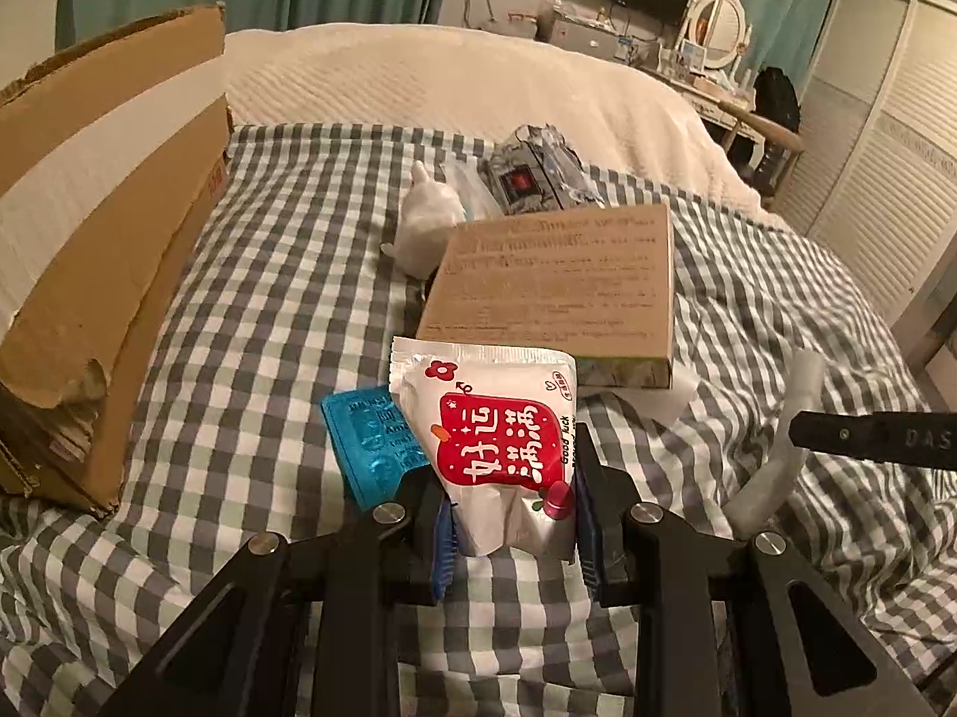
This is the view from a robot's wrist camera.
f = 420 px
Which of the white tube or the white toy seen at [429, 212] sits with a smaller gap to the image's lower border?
the white tube
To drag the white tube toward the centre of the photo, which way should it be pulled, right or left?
left
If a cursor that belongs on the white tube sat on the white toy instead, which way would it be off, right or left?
left
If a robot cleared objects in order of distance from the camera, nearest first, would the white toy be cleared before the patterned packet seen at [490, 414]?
no
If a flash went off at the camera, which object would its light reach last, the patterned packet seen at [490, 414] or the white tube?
the white tube
